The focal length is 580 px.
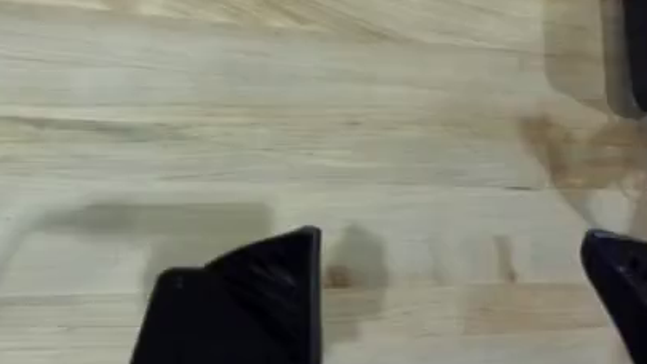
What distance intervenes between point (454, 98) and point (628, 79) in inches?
8.11

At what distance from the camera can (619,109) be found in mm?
608

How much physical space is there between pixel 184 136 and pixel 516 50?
13.22 inches

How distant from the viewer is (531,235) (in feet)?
1.833

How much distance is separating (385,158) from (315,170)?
6.7 cm

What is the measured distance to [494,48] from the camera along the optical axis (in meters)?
0.578

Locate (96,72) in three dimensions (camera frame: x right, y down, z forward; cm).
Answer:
(-18.2, -8.8, 47.2)

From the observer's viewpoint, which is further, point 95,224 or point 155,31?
point 155,31

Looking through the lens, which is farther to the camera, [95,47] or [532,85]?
[532,85]

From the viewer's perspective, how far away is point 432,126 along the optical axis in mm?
547

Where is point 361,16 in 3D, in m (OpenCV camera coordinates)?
(0.035, -0.152, 0.545)

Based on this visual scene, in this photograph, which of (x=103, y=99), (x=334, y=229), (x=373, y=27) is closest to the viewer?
(x=103, y=99)

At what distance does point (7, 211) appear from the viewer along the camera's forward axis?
439 millimetres

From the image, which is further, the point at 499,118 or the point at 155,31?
the point at 499,118

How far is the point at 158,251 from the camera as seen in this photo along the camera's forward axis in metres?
0.464

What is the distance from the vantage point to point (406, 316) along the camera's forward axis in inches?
20.21

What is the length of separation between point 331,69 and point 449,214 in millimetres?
171

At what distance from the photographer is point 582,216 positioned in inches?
22.74

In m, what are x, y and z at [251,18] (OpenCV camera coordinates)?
(-0.063, -0.142, 0.515)

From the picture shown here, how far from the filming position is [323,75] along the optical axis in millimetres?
525

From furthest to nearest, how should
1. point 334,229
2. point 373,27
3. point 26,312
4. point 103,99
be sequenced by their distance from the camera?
point 373,27
point 334,229
point 103,99
point 26,312

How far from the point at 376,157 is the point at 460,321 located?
169mm

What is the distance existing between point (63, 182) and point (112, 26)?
13.4cm
